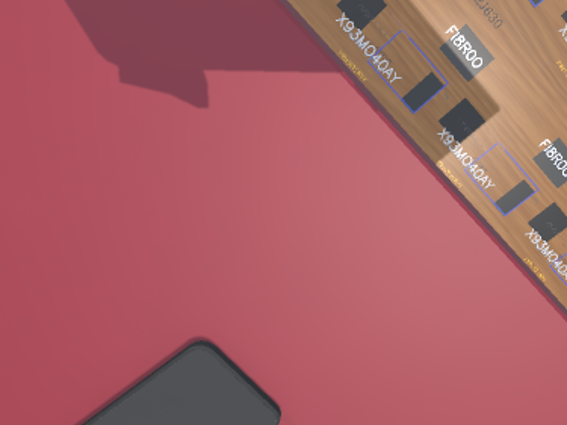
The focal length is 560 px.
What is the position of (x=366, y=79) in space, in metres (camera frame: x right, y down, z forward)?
(0.161, -0.256, 1.069)

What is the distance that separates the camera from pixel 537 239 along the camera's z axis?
1.137m

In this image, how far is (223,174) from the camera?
12.20 inches

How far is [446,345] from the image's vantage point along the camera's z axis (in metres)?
0.330

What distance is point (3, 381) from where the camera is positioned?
0.383m

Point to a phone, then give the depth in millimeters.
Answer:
(161,421), 368 millimeters

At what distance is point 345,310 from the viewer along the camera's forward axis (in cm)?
33.1

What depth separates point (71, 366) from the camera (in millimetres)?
372

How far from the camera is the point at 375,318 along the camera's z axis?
0.330m

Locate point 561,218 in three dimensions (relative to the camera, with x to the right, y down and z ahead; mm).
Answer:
(579, 13, 1112)

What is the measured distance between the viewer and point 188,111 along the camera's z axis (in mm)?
300
